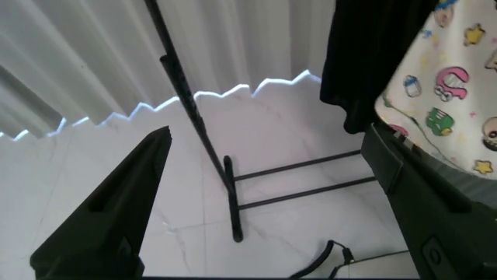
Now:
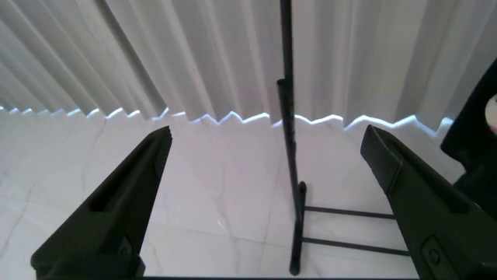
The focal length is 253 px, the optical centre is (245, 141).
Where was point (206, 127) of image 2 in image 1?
[116, 127]
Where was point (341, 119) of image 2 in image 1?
[247, 86]
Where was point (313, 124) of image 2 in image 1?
[223, 97]
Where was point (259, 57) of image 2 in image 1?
[150, 41]
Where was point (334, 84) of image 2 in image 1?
[233, 55]
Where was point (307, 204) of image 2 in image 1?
[235, 175]
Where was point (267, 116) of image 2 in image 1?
[177, 99]
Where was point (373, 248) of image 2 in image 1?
[299, 194]
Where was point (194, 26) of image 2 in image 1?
[63, 18]
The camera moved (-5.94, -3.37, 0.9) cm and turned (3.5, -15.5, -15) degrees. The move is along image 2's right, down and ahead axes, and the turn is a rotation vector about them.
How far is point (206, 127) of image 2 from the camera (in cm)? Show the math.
Same point in image 1: (116, 127)
Lens distortion: small
Corrected for the turn = (116, 127) rotated by (-3.5, 15.5, 15) degrees = (198, 122)
Shift in x = 198 - 206 = -8 px, too small to triangulate
Estimated depth ~ 160.3 cm
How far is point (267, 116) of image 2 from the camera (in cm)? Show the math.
Same point in image 1: (177, 99)
Lens distortion: small
Corrected for the turn = (177, 99) rotated by (-3.5, 15.5, 15) degrees = (257, 109)
Shift in x = 257 - 267 = -10 px
Pixels from centre = 257 - 245 = 12 px
Depth = (focal length * move right - pixels from centre * move ahead) / shift = (253 * (-5.94) - 12 * 0.9) / (-10) = (-1502.82 - 10.8) / (-10) = -1513.62 / (-10) = 151.4 cm
